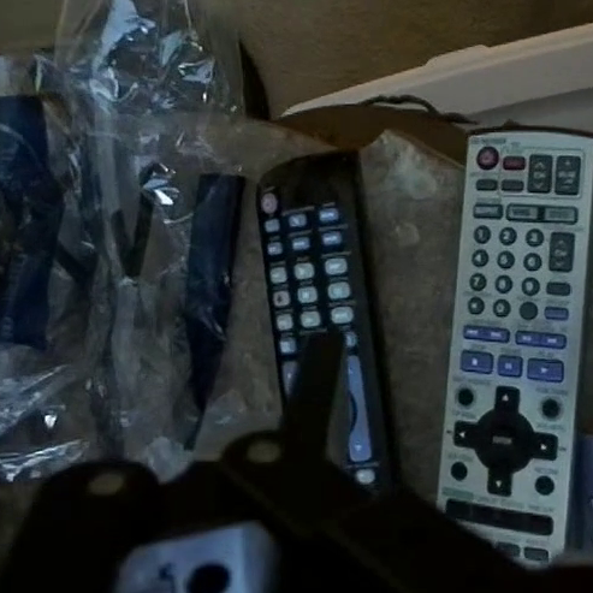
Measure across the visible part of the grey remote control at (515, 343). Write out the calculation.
Real size ≈ 5.0 cm
Edge pixels: (451, 338), (583, 349)
Apparent size = sqrt((583 - 451)^2 + (349 - 338)^2) = 132 px
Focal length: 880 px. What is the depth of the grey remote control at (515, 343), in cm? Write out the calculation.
Distance from the camera = focal length * real size / apparent size = 880 * 5.0 / 132 = 33.3 cm
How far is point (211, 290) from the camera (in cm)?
38.2
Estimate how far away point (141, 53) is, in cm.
35.1
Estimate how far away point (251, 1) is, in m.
1.06
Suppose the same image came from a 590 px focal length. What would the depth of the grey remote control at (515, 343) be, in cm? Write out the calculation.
Distance from the camera = focal length * real size / apparent size = 590 * 5.0 / 132 = 22.3 cm
